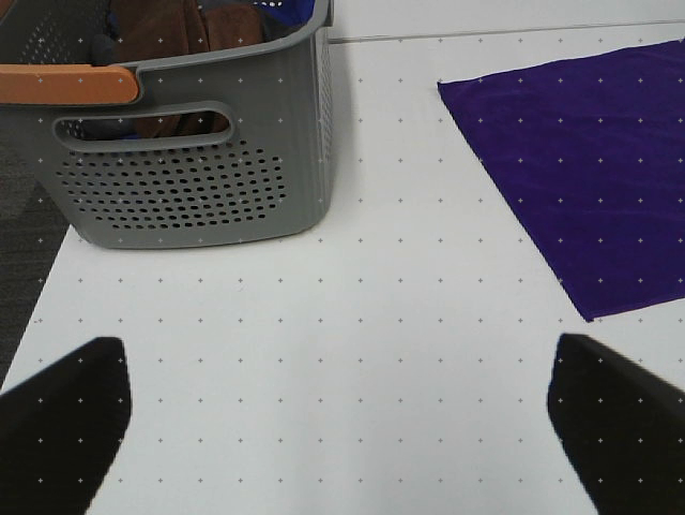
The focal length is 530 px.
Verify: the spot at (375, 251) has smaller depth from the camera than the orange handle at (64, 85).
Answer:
no
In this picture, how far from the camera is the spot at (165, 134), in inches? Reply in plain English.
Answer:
14.2in, roughly.
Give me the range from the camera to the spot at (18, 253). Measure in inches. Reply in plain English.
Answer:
Around 54.8in.
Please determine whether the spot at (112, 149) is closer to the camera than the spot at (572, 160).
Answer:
yes
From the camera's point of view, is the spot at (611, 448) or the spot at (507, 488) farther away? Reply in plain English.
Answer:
The spot at (507, 488) is farther.
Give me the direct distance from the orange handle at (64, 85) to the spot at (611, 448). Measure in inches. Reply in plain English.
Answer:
Around 12.9in.
